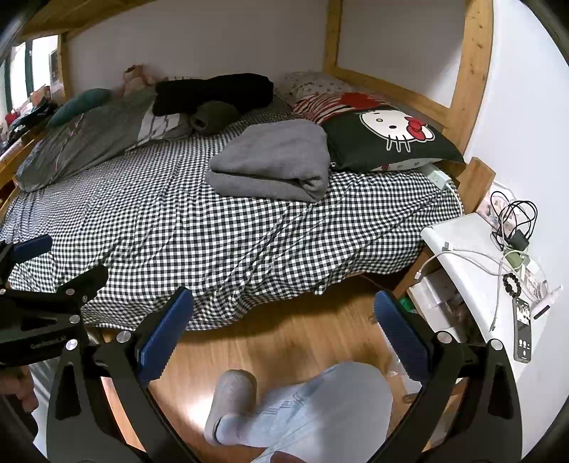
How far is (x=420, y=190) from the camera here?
21.48 inches

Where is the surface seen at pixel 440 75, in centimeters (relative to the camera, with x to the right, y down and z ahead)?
(58.7, -58.2, 51.9)

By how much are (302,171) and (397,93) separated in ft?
2.466

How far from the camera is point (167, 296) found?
40.6 cm

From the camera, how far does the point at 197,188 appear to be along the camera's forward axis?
51.1cm

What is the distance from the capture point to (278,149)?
48.1 cm

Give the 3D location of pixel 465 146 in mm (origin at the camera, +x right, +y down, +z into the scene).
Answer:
(605, -276, 513)

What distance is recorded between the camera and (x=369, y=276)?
843 mm

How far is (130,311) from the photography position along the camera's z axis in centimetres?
41.0

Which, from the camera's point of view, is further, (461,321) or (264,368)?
(264,368)

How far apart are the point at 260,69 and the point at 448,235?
147.5cm

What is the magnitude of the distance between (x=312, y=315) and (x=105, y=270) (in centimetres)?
73.4

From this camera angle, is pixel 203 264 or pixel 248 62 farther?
pixel 248 62

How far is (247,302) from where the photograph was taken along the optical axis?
50.2 cm

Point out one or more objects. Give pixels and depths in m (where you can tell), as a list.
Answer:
- wooden floor [285, 342]: 0.689 m
- white side table [462, 235]: 0.397 m
- phone [522, 329]
- black cat-print pillow [391, 139]: 0.519 m
- grey garment [274, 160]: 0.450 m

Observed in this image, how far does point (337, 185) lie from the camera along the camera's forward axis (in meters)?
0.515

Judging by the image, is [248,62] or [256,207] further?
[248,62]

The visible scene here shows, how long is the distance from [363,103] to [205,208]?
73.0cm
